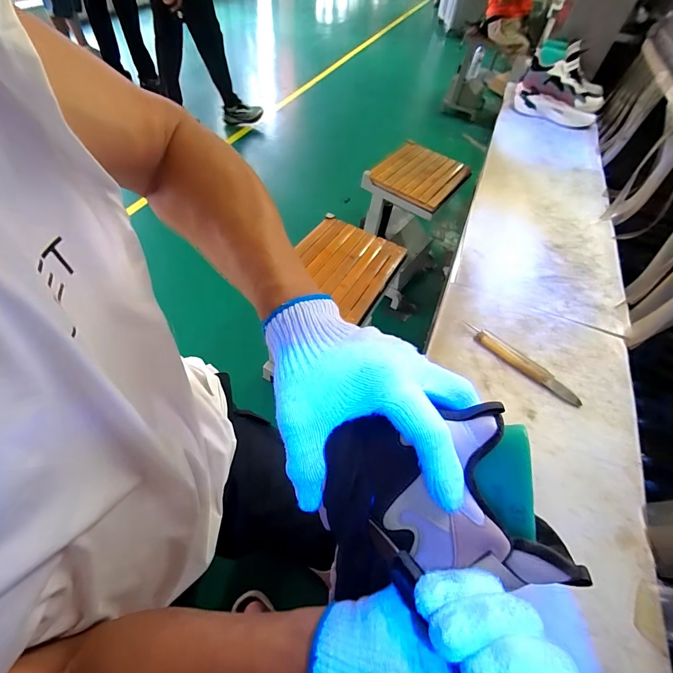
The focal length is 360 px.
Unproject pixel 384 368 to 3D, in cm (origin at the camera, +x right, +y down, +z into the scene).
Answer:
(3.0, 2.0, 23.2)

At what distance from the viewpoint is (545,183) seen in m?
0.913

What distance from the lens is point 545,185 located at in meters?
0.909

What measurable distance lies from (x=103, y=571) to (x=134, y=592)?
39 mm

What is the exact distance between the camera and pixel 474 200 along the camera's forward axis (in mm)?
843

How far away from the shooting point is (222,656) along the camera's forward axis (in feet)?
0.774

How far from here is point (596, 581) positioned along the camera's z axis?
1.261 feet

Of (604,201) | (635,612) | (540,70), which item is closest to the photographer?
(635,612)

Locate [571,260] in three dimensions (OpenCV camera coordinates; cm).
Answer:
(46.8, -15.2, 72.4)

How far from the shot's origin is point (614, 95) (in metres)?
1.137

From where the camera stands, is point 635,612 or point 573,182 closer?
point 635,612

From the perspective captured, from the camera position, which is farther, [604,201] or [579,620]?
[604,201]

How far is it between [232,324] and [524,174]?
3.360 feet

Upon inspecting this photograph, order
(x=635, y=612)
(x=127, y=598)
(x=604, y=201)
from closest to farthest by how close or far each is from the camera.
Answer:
(x=127, y=598), (x=635, y=612), (x=604, y=201)

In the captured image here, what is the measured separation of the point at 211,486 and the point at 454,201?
2.304m

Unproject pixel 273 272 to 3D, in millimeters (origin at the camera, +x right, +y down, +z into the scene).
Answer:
(-49, -50, 285)

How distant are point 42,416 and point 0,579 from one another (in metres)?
0.081

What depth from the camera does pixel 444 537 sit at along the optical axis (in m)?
0.236

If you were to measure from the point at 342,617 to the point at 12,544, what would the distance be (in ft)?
0.629

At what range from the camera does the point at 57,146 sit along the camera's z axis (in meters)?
0.215

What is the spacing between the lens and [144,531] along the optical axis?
1.090ft

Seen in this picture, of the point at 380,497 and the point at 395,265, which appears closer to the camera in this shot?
the point at 380,497

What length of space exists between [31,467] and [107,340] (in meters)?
0.132
